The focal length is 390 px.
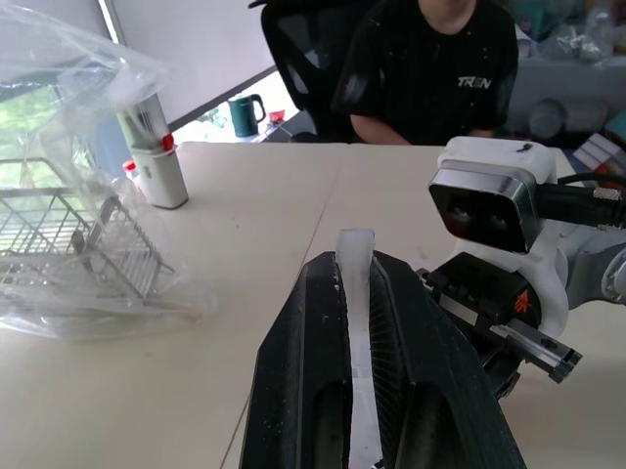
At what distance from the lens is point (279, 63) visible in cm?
116.9

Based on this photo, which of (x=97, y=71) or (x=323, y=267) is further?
(x=97, y=71)

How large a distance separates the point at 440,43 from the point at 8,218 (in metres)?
0.911

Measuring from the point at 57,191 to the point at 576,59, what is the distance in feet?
5.261

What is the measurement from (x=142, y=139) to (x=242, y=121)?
1.105m

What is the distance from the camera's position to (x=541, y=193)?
154 mm

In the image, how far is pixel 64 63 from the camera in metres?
0.310

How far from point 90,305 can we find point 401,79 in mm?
852

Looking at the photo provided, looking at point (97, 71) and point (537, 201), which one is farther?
point (97, 71)

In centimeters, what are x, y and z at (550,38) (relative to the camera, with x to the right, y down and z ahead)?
(84.1, -71.0, 135.9)

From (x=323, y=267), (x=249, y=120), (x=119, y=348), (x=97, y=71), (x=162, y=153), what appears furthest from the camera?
(x=249, y=120)

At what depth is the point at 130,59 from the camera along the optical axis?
321 mm

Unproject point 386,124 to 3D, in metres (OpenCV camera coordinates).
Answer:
(0.191, -0.296, 1.012)

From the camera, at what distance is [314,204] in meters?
0.593

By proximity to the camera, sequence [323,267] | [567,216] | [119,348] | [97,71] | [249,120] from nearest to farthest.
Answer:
1. [323,267]
2. [567,216]
3. [97,71]
4. [119,348]
5. [249,120]

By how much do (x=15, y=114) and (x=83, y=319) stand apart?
20.7 centimetres

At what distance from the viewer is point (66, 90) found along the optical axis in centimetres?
31.2

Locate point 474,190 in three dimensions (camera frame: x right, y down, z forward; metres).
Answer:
(0.066, -0.019, 0.159)

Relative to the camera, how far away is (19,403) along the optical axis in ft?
1.151

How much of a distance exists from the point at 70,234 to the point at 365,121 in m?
0.813

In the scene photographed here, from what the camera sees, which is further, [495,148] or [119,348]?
[119,348]

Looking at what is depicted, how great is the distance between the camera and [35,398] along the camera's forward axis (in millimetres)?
354

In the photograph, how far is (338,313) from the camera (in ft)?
0.228
